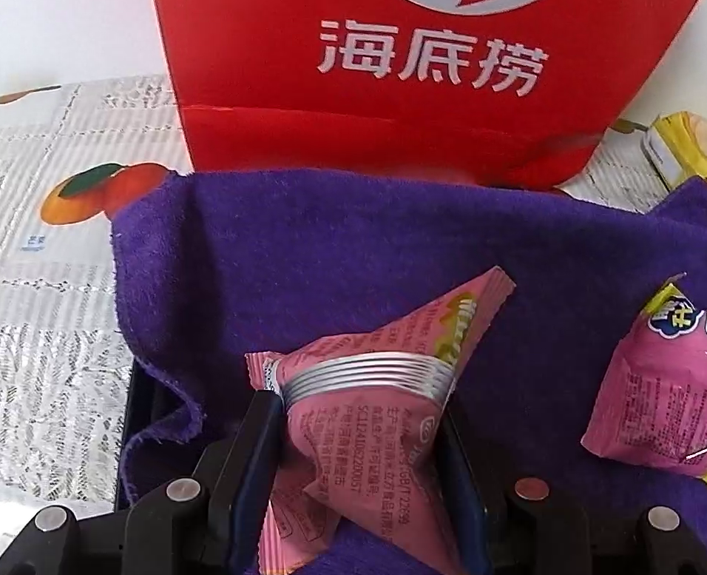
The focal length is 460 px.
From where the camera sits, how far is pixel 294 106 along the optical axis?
193 mm

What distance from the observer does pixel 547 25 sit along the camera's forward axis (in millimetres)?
147

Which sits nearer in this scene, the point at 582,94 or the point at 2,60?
the point at 582,94

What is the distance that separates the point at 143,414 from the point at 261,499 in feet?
0.226

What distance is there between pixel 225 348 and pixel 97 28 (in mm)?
248

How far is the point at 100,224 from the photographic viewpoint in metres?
0.210

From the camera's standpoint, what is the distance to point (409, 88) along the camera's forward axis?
18.1 cm

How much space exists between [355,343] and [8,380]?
0.169 m

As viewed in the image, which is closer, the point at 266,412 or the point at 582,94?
the point at 266,412

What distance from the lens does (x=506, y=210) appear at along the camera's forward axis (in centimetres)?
20.0

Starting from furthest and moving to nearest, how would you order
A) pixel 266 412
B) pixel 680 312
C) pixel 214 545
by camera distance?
pixel 680 312 → pixel 266 412 → pixel 214 545

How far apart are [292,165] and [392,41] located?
87 mm

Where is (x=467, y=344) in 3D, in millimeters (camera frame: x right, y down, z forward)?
(27, 13, 104)

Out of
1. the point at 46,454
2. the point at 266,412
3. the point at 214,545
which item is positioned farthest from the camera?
the point at 46,454

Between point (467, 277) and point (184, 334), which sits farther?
point (467, 277)

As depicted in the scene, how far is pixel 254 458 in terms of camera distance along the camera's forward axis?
0.086m

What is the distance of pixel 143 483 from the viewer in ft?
0.380

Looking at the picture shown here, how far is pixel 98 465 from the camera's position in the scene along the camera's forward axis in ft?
0.488

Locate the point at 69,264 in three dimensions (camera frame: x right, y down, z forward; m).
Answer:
(-0.142, -0.011, 0.195)

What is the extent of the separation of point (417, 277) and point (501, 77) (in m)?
0.097

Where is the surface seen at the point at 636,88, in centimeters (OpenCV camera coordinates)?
(13.9, -9.8, 17.6)

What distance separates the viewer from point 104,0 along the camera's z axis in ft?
0.732

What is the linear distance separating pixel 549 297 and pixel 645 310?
0.049 meters
